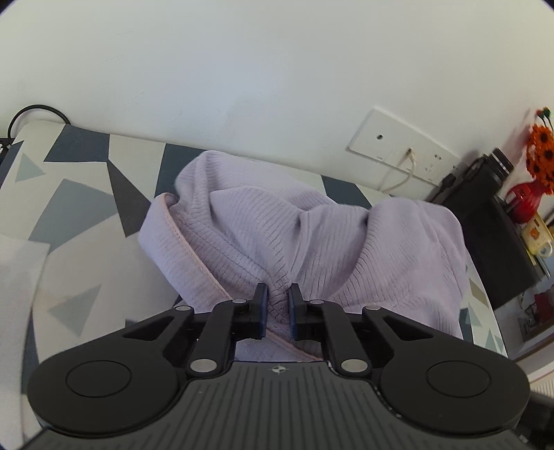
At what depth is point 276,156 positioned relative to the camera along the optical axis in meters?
0.420

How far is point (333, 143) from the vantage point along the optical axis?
417mm

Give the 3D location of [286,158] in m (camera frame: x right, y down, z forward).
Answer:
(0.015, -0.120, 0.425)

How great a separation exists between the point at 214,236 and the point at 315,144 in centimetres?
31.7

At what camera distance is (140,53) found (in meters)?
0.247

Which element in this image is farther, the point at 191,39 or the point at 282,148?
the point at 282,148

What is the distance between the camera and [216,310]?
9.3cm

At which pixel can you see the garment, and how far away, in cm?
[277, 235], 15.1 cm

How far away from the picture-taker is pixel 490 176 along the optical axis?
411 mm

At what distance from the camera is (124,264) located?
226 mm

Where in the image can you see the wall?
[242,69]

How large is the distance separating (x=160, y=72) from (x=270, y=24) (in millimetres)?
160

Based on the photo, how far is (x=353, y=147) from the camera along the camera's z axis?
1.396 feet

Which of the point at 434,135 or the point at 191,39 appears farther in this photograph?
the point at 434,135

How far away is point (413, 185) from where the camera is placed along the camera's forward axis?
0.519 metres

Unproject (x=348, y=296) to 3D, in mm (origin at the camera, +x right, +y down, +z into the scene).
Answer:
(46, 43, 157)

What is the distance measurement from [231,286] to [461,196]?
1.910 feet

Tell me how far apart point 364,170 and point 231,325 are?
1.487 feet

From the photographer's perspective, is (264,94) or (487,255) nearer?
(264,94)
